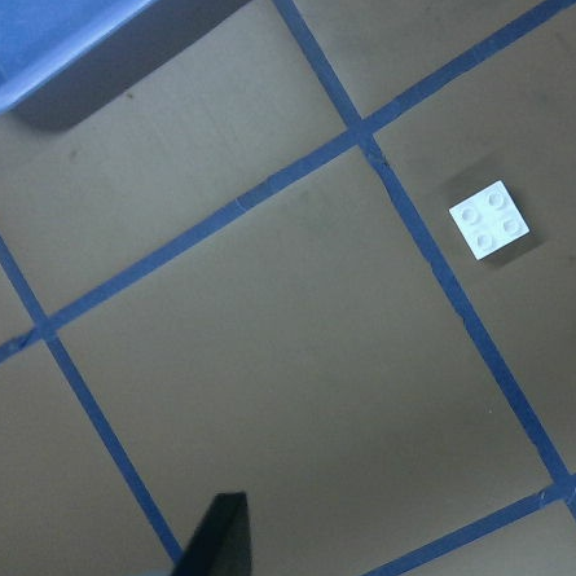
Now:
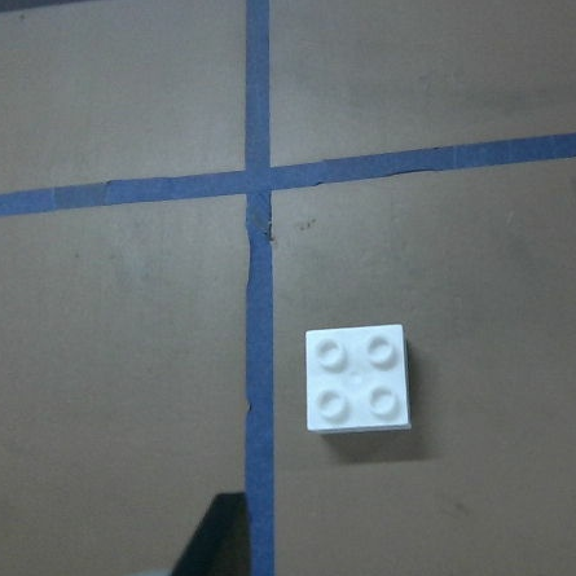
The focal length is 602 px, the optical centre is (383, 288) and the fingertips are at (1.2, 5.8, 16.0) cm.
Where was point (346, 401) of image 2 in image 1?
[491, 235]
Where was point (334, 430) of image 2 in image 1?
[491, 253]
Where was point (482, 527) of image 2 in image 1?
out of view
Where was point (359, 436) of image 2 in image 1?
[504, 249]
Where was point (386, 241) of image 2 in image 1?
[460, 132]
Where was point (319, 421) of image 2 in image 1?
[481, 253]
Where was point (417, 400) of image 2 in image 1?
[525, 215]
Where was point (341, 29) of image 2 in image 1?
out of view
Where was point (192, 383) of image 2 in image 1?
[391, 267]
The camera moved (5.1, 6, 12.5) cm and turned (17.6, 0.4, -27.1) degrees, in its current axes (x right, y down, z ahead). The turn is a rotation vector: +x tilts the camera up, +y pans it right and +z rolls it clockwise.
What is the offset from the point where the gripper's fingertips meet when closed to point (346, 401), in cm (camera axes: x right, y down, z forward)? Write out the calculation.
Same point in image 1: (491, 235)
Lens distortion: small
With the camera's turn undone = (491, 235) rotated by (-17.6, -0.4, 27.1) degrees = (459, 472)
Parallax in x = 459 − 346 = 113 px
Pixels from centre = 459 − 383 = 76 px
Depth = (focal length × move right − pixels from centre × move ahead) / parallax = (602 × 5.1 − 76 × 12.5) / 113 = (3070.2 − 950) / 113 = 2120.2 / 113 = 18.8 cm
Right of the camera = (x − centre x) × depth / focal length = (346 − 383) × 18.8 / 602 = -1.2 cm
Down from the camera = (y − centre y) × depth / focal length = (401 − 288) × 18.8 / 602 = 3.5 cm
From the fingertips = (right, down, depth) − fingertips = (-1.2, 3.5, 18.8) − (1.2, 5.8, 16.0) = (-2.4, -2.3, 2.8) cm
Between the fingers? no
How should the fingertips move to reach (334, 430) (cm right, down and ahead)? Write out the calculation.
Same point in image 1: (491, 253)
Lens distortion: small
With the camera's turn undone = (491, 253) rotated by (-17.6, -0.4, 27.1) degrees = (451, 489)
Parallax in x = 451 − 334 = 117 px
Pixels from centre = 451 − 383 = 68 px
Depth = (focal length × move right − pixels from centre × move ahead) / parallax = (602 × 5.1 − 68 × 12.5) / 117 = (3070.2 − 850) / 117 = 2220.2 / 117 = 19.0 cm
Right of the camera = (x − centre x) × depth / focal length = (334 − 383) × 19.0 / 602 = -1.5 cm
Down from the camera = (y − centre y) × depth / focal length = (430 − 288) × 19.0 / 602 = 4.5 cm
From the fingertips = (right, down, depth) − fingertips = (-1.5, 4.5, 19.0) − (1.2, 5.8, 16.0) = (-2.7, -1.3, 3.0) cm
Between the fingers? no
